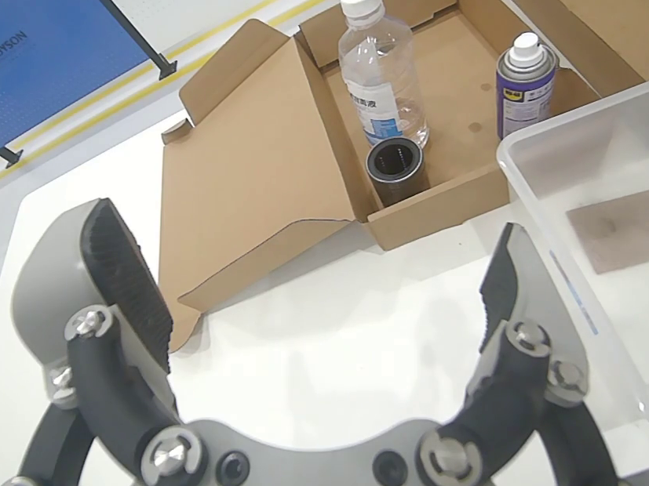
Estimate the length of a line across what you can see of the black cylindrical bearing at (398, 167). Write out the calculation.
True size ≈ 5.0 cm
Endpoints: (370, 181), (423, 156)
Apparent size = √((423 − 370)² + (181 − 156)²) = 59 px
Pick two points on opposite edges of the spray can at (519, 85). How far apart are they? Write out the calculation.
True size ≈ 4.3 cm
Endpoints: (496, 85), (553, 85)
Apparent size = 553 − 496 = 57 px
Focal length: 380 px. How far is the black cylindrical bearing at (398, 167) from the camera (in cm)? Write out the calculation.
Distance from the camera = focal length × true size ÷ apparent size = 380 × 5.0 ÷ 59 = 32.2 cm
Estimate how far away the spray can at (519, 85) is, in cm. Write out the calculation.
Distance from the camera = focal length × true size ÷ apparent size = 380 × 4.3 ÷ 57 = 28.7 cm
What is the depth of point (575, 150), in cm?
28.6
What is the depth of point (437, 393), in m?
0.292
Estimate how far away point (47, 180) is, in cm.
252.6
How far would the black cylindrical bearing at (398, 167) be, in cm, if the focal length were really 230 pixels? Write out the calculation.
Distance from the camera = focal length × true size ÷ apparent size = 230 × 5.0 ÷ 59 = 19.5 cm
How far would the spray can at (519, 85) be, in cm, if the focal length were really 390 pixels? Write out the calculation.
Distance from the camera = focal length × true size ÷ apparent size = 390 × 4.3 ÷ 57 = 29.4 cm
